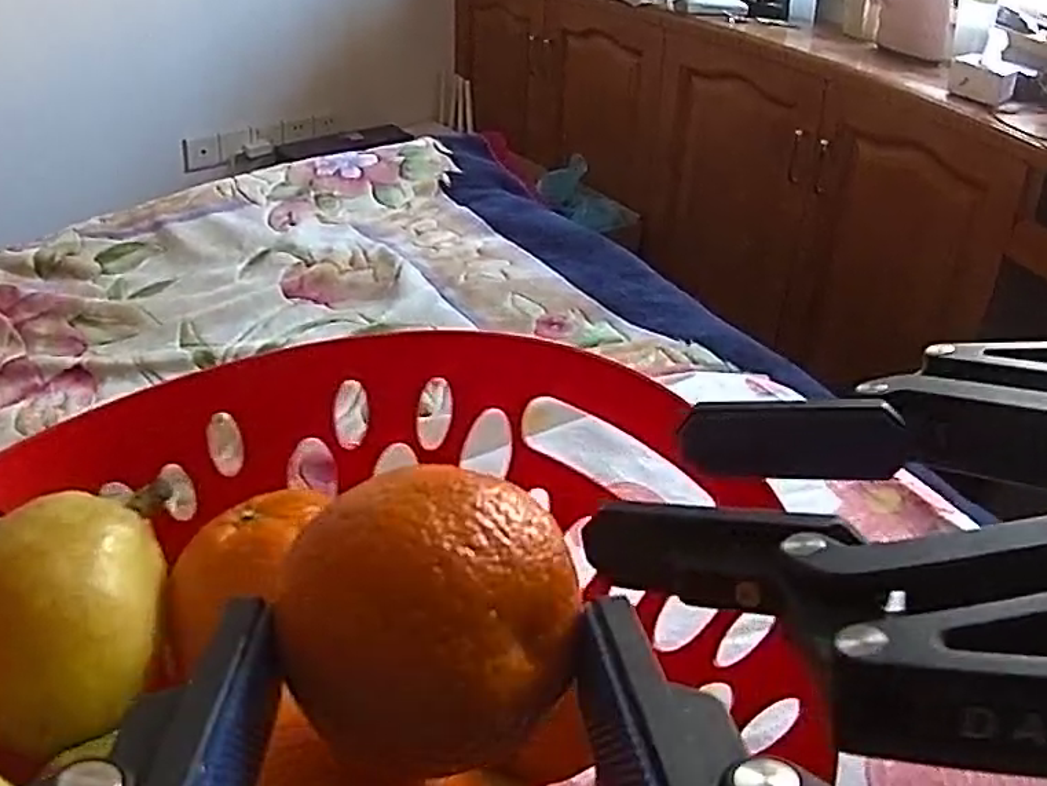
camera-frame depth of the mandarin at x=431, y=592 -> Around 10.2 cm.
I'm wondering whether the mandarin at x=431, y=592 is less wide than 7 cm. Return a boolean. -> True
